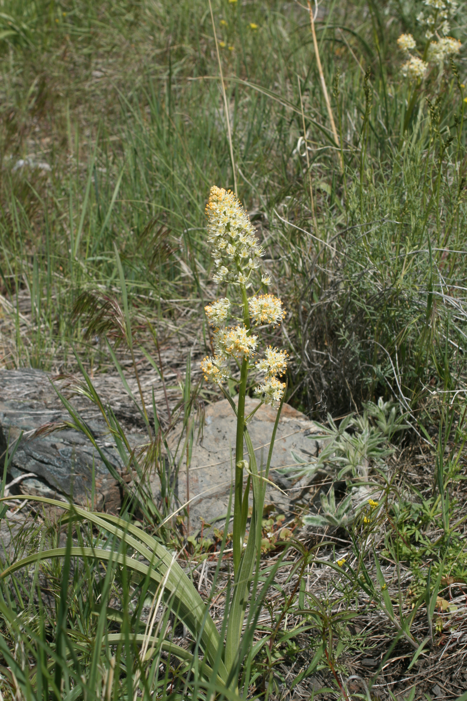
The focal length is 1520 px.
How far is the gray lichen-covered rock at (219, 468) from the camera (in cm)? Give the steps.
Endpoints: (182, 459), (309, 458)
Actual size: about 12.8 cm
Apparent size = sqrt((309 - 182)^2 + (459 - 458)^2) = 127 px
Depth = focal length * actual size / apparent size = 1520 * 12.8 / 127 = 153.2 cm
